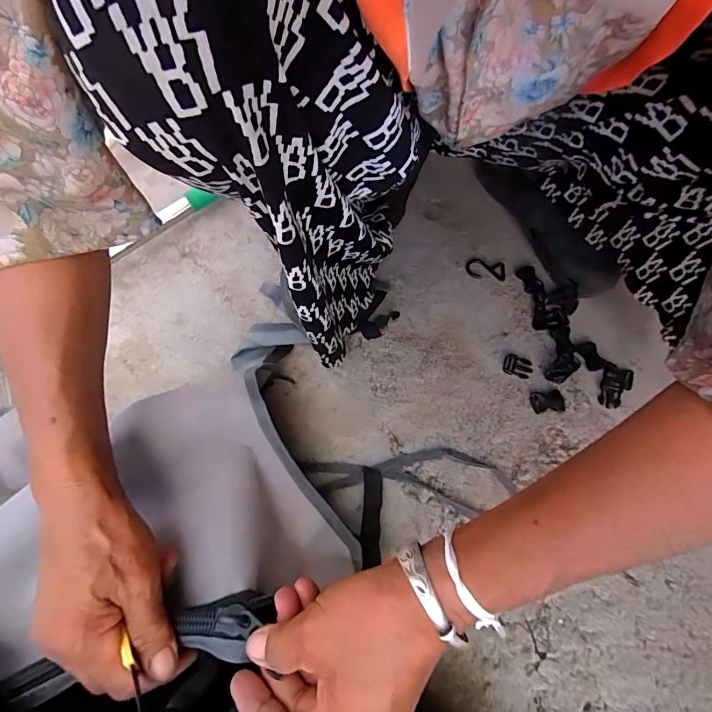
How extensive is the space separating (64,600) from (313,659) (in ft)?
0.463

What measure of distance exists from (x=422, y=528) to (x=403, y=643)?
268 mm

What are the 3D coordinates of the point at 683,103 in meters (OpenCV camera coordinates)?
(0.207, -0.160, 0.267)

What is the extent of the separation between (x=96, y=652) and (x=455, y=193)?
613mm

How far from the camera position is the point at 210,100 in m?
0.155

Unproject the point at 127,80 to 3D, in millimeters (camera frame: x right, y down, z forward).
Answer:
(-83, -100, 149)

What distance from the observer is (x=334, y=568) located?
36.7cm

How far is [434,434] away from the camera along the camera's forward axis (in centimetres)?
48.4

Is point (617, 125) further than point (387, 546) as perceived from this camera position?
No

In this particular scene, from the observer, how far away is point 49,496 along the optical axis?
250mm

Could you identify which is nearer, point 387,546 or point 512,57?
point 512,57

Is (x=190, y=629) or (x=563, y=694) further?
(x=563, y=694)

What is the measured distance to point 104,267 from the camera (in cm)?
30.8

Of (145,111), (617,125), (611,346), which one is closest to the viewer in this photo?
(145,111)

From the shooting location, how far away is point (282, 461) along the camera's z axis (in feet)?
1.246

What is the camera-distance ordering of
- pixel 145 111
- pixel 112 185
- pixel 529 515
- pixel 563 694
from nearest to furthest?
pixel 145 111 → pixel 529 515 → pixel 112 185 → pixel 563 694

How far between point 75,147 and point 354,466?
38.7 cm

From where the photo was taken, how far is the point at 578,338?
537mm

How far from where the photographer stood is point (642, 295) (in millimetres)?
461

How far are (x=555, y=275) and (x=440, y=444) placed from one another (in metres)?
0.274

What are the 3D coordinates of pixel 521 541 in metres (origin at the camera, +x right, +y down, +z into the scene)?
(0.079, 0.088, 0.207)

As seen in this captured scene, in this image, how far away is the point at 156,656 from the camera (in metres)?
0.252

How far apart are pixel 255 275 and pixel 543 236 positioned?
1.225 feet
